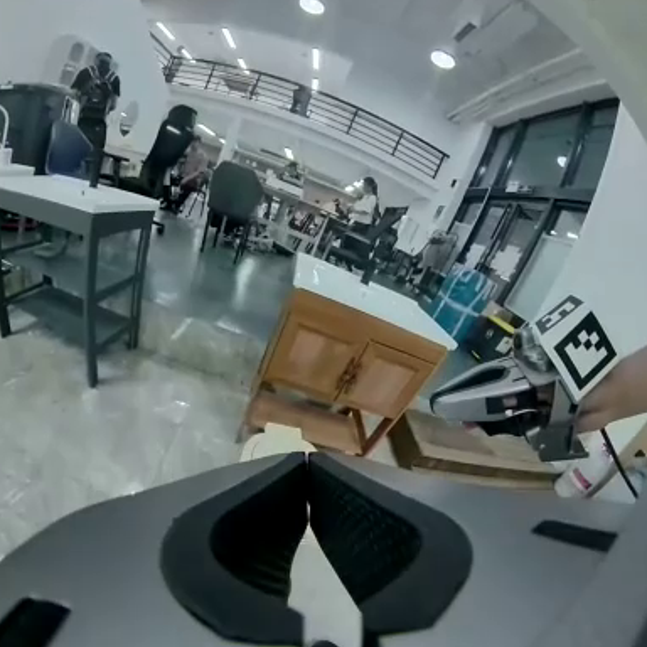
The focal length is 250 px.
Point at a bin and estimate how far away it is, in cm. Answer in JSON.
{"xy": [272, 440], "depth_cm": 65.2}
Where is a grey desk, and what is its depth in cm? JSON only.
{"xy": [85, 236], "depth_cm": 64.6}
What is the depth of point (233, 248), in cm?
255.1
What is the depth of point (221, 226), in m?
2.476
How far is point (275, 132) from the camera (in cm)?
483.8
